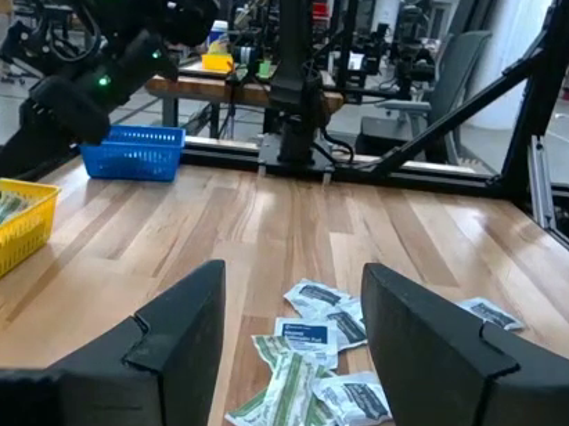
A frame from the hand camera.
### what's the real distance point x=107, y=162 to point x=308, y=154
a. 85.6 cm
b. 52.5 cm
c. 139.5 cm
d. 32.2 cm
d

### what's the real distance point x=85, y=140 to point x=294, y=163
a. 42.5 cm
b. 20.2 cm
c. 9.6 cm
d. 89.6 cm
a

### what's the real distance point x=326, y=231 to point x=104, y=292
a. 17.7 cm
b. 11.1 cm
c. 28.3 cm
c

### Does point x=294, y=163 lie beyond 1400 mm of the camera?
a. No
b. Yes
a

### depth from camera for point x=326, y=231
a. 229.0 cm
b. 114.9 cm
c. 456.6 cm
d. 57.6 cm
d

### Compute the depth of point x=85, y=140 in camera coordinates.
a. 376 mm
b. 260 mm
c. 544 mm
a

